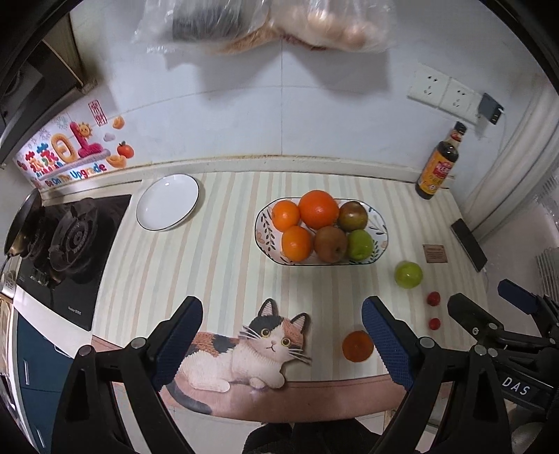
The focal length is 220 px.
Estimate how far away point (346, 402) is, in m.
0.28
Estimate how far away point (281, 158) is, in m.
0.51
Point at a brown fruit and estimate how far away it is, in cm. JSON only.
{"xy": [331, 240], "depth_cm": 35.7}
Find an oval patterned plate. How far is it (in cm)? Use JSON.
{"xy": [266, 235], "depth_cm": 43.1}
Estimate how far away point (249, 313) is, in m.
0.37
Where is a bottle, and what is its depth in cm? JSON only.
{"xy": [443, 158], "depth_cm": 38.3}
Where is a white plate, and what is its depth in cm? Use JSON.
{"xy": [171, 197], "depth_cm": 48.9}
